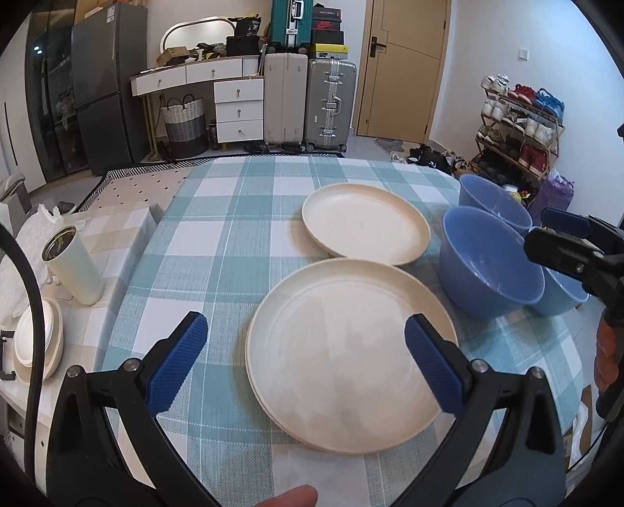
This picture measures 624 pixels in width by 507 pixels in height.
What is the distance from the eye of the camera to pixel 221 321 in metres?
0.267

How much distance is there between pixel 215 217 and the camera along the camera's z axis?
1.387ft

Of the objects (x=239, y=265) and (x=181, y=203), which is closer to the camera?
(x=239, y=265)

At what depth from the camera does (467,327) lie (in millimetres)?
272

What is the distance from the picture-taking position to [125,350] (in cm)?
21.1

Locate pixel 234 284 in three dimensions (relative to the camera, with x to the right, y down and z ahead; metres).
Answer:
(-0.096, 0.056, 0.312)

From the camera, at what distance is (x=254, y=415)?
7.38 inches

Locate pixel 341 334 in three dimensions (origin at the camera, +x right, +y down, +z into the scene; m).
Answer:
(0.042, 0.105, 0.260)

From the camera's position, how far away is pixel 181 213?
1.401 ft

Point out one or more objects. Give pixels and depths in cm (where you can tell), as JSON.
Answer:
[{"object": "checked tablecloth", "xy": [233, 242], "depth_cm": 37.6}, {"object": "single cream plate", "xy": [366, 226], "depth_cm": 43.0}, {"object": "cream tumbler", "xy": [74, 265]}]

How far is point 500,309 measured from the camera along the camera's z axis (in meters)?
0.213

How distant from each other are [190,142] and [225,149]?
0.372 meters

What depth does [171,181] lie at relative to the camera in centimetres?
164.7

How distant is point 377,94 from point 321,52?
1.116 metres

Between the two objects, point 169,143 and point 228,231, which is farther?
point 169,143

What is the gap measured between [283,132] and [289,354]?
2.170m

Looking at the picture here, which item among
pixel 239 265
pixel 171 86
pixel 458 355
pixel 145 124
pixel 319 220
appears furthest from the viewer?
pixel 145 124

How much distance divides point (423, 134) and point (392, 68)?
3.675ft
